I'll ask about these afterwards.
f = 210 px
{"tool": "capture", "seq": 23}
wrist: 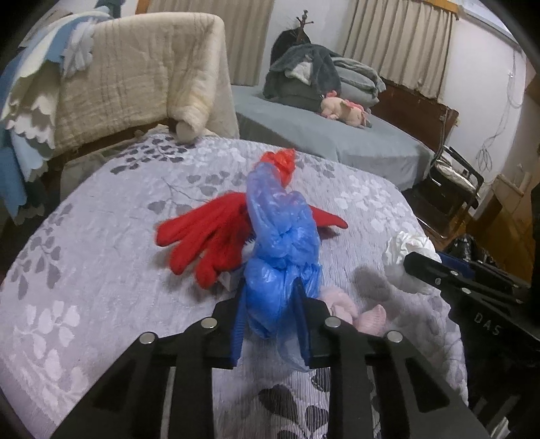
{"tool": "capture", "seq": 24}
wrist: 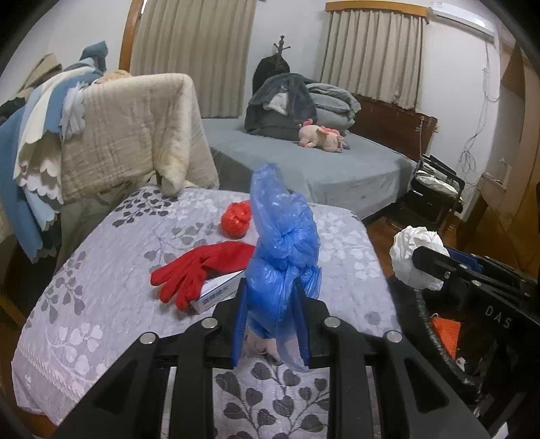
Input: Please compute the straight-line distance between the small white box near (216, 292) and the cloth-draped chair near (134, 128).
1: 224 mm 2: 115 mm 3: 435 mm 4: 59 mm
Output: 3
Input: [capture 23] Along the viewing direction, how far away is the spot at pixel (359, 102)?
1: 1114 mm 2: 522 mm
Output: 1
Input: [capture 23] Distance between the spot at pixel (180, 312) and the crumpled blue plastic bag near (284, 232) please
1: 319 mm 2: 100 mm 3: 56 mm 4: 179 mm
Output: 2
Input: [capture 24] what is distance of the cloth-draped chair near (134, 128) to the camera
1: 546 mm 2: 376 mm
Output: 2
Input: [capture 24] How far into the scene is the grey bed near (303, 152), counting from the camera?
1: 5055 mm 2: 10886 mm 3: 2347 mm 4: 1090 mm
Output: 4
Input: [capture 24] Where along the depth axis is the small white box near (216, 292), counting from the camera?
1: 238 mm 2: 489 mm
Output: 1
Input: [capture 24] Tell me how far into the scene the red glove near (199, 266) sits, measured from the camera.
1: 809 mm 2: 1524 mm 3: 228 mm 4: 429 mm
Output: 3
